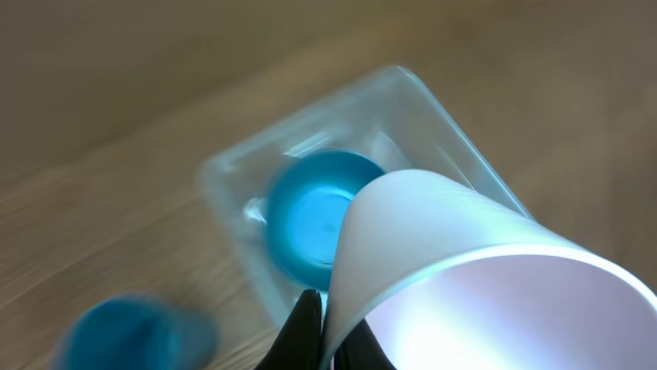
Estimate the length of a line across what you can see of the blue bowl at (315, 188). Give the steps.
Physical size ≈ 15.9 cm
Edge pixels: (284, 270), (342, 150)
Size in the image = sqrt((342 - 284)^2 + (270 - 150)^2) = 133 px
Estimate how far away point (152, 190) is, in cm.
49.5
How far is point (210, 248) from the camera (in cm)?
46.5
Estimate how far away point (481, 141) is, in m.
0.529
